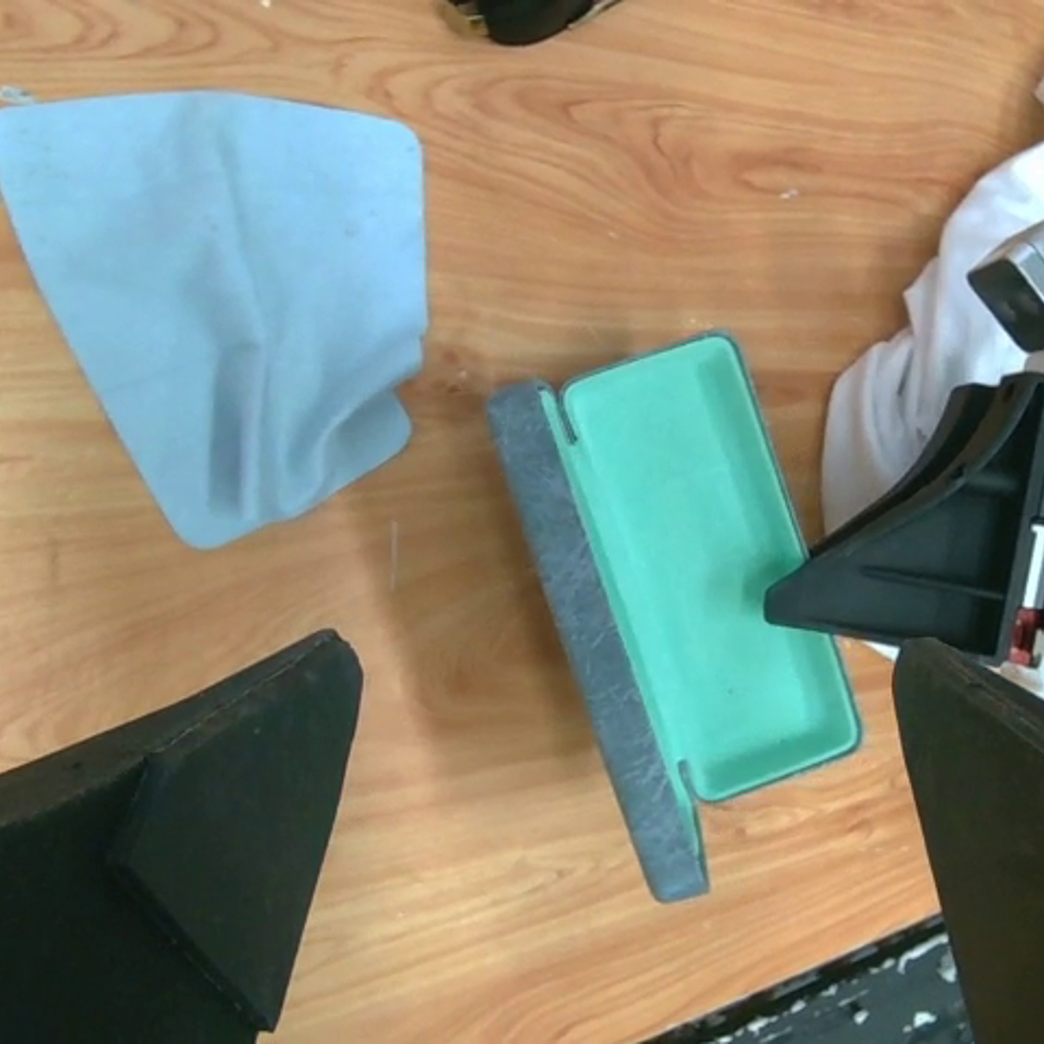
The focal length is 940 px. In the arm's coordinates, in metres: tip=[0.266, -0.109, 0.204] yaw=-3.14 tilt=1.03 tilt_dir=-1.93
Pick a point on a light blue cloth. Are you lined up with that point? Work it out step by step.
Light blue cloth: pixel (214, 212)
Spot straight below the gripper: (333, 606)
Offset right in the image ≈ -0.045 m
Offset up in the image ≈ 0.124 m
Image right, in the arm's axes = (cos(yaw), sin(yaw)) = (cos(-3.14), sin(-3.14)) = (-1.000, -0.002)
Image up, in the arm's axes = (-sin(yaw), cos(yaw)) = (0.002, -1.000)
Move = offset right × image right + offset up × image up = -0.045 × (-1.000, -0.002) + 0.124 × (0.002, -1.000) = (0.045, -0.124) m
Target = tip + move = (0.266, -0.109) + (0.045, -0.124) = (0.311, -0.233) m
Distance to move = √(0.045² + (-0.124)²) = 0.132 m
Lined up (within 0.02 m)? 0.132 ≥ 0.02, so no
